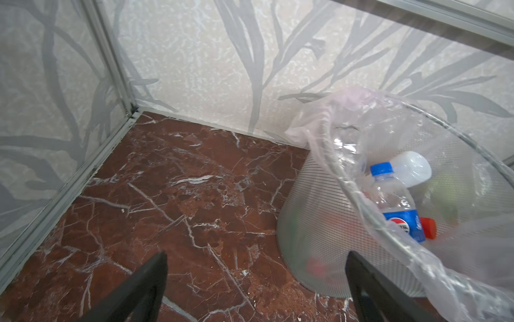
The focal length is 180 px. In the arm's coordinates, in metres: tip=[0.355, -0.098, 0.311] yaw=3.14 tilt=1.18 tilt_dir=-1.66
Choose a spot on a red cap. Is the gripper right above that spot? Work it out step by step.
Red cap: pixel (429, 226)
Going straight down, the gripper lands at: (217, 308)
Error right in the image ≈ 0.306 m
Error up in the image ≈ 0.084 m
Image right, in the arm's axes = (cos(yaw), sin(yaw)) = (cos(3.14), sin(3.14)) = (-1.000, 0.002)
Image up, in the arm's axes = (-sin(yaw), cos(yaw)) = (-0.002, -1.000)
Move = error right × image right + error up × image up = 0.306 × (-1.000, 0.002) + 0.084 × (-0.002, -1.000) = (-0.306, -0.083) m
Target = tip + move = (0.355, -0.098) + (-0.306, -0.083) = (0.049, -0.181) m
Distance to move = √((-0.306)² + (-0.083)²) = 0.317 m
Lined up (within 0.02 m)? 0.317 ≥ 0.02, so no
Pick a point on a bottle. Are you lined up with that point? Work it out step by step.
Bottle: pixel (389, 195)
Going straight down, the gripper lands at: (217, 308)
Error right in the image ≈ 0.239 m
Error up in the image ≈ 0.120 m
Image right, in the arm's axes = (cos(yaw), sin(yaw)) = (cos(3.14), sin(3.14)) = (-1.000, 0.002)
Image up, in the arm's axes = (-sin(yaw), cos(yaw)) = (-0.002, -1.000)
Move = error right × image right + error up × image up = 0.239 × (-1.000, 0.002) + 0.120 × (-0.002, -1.000) = (-0.239, -0.120) m
Target = tip + move = (0.355, -0.098) + (-0.239, -0.120) = (0.116, -0.218) m
Distance to move = √((-0.239)² + (-0.120)²) = 0.267 m
Lined up (within 0.02 m)? 0.267 ≥ 0.02, so no
